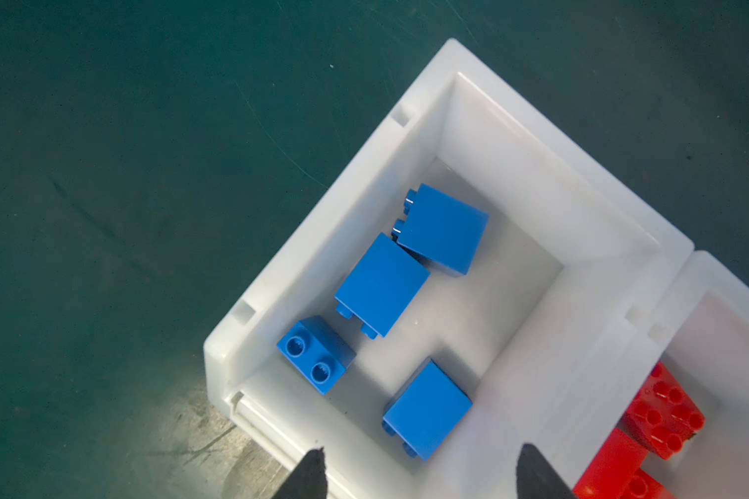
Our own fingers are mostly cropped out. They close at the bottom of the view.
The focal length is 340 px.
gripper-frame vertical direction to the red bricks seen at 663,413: Down.
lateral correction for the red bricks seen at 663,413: 13.6 cm to the right.
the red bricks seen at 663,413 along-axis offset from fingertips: 6.7 cm.
